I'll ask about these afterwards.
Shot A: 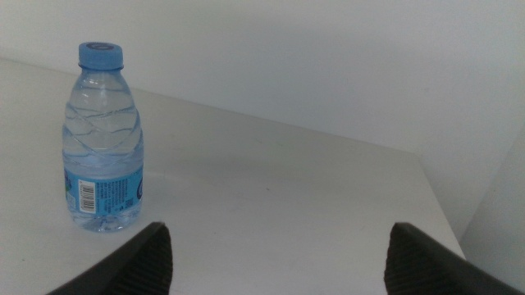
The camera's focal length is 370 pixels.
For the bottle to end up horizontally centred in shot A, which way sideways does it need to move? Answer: Right.
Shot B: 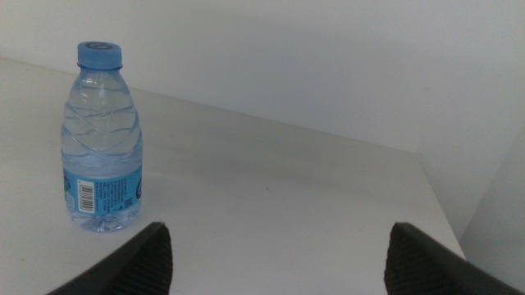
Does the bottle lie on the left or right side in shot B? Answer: Left.
